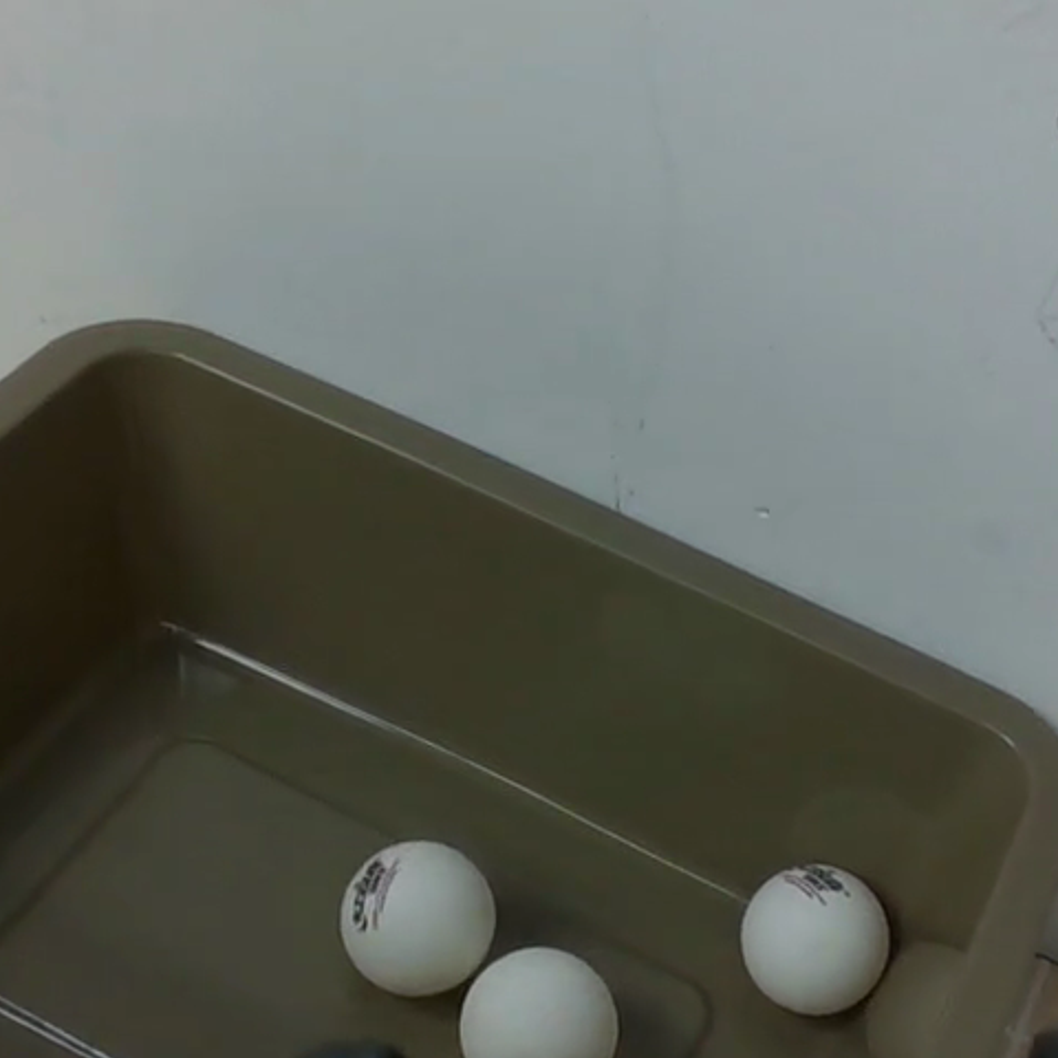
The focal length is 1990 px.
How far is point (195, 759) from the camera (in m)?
0.572
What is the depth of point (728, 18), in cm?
43.4
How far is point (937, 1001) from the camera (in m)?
0.502
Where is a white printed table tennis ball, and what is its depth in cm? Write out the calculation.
Position in the image: (419, 895)
Endpoints: (340, 919), (494, 919)
Span in pixels = 494 - 340 = 154 px
Physical span ≈ 4.0 cm
Distance = focal length × physical span / span in pixels = 1990 × 4.0 / 154 = 51.7 cm
